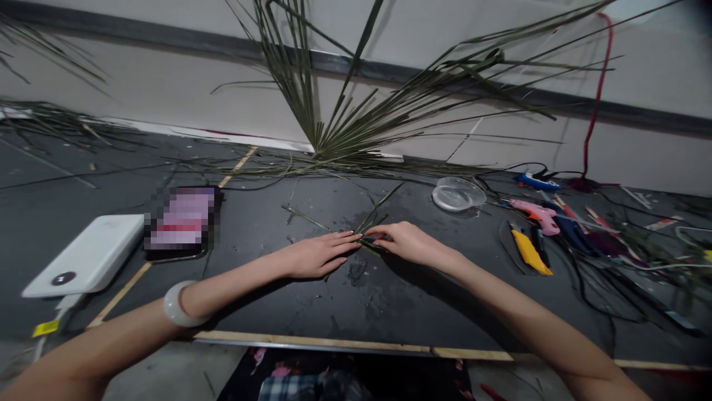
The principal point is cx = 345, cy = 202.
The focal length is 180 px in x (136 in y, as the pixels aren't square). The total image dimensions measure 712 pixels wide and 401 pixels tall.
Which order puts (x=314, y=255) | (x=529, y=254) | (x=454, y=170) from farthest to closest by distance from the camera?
(x=454, y=170)
(x=529, y=254)
(x=314, y=255)

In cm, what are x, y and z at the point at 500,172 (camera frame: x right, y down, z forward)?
(52.9, -13.5, 60.0)

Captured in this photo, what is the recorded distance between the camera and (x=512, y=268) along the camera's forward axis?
35.3 cm

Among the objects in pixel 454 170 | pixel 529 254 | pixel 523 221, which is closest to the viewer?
pixel 529 254

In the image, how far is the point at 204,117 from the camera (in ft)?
1.763

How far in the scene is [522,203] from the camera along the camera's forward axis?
0.469 m

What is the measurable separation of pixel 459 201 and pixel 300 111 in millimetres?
483

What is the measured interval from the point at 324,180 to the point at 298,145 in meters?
0.210

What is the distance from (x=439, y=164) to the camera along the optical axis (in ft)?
1.837

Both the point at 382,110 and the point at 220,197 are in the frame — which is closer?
the point at 220,197

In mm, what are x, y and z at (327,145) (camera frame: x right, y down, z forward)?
(-49, -204, 472)

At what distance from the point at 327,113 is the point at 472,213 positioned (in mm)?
516

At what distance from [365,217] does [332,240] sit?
112 millimetres

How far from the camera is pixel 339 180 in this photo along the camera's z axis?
46.0 centimetres

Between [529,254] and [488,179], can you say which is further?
[488,179]

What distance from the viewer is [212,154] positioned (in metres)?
0.476

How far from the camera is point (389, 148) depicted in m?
0.579

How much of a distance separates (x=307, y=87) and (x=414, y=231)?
0.443 m

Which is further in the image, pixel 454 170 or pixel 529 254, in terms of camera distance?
pixel 454 170

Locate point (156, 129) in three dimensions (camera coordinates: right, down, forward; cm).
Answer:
(-57.2, -29.2, 53.2)

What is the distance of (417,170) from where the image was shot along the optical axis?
1.744ft

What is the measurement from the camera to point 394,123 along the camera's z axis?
43.5 cm

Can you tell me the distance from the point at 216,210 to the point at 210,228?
1.83 inches
